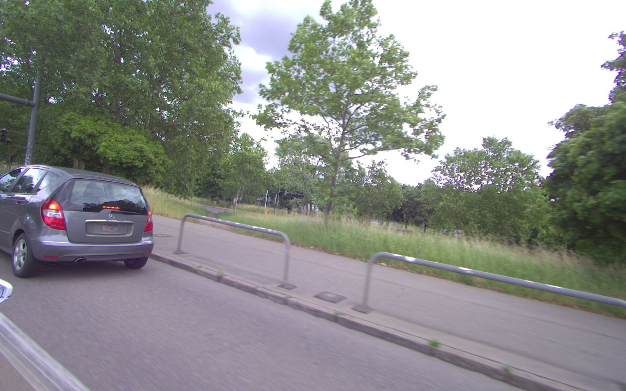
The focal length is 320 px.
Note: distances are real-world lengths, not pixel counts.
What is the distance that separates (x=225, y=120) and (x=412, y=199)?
5821cm

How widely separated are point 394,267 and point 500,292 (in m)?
2.38

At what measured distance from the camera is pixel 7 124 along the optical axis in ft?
94.3

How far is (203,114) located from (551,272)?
17730 millimetres

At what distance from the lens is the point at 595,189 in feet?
24.1

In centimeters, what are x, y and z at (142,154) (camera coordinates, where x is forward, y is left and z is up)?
(1704, 909, 251)

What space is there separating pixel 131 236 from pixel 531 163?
4120cm

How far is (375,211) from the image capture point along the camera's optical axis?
52125 millimetres

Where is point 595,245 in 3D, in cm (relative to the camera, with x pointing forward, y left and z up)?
(818, -714, -101)

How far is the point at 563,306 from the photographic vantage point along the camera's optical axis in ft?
21.2

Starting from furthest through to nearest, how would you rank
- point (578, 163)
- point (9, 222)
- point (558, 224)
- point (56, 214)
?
point (558, 224) → point (578, 163) → point (9, 222) → point (56, 214)

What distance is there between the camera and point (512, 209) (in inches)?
1350

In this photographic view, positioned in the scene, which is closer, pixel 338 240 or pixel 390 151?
pixel 338 240

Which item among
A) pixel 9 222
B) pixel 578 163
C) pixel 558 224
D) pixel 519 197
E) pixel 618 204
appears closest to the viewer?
pixel 9 222

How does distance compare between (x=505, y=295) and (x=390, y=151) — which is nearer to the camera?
(x=505, y=295)

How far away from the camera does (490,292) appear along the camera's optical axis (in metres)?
6.96

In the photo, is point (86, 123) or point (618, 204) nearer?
point (618, 204)

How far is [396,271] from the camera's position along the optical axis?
779 centimetres

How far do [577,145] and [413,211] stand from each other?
60803 millimetres

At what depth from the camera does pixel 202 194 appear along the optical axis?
6514cm

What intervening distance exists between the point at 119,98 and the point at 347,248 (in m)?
18.0

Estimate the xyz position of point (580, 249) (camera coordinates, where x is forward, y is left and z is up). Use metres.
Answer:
(8.54, -7.07, -1.15)

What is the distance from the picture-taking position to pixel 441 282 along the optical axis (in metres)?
7.41
